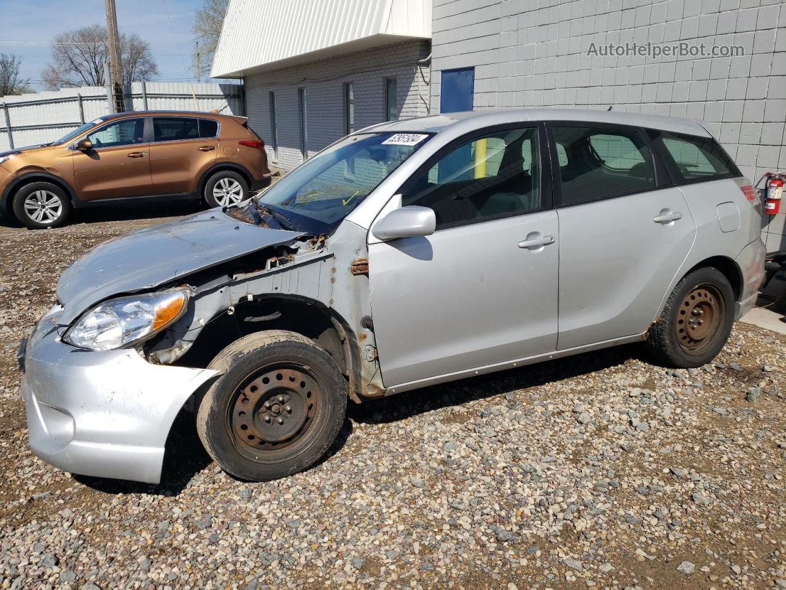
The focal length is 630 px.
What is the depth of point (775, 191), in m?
5.973
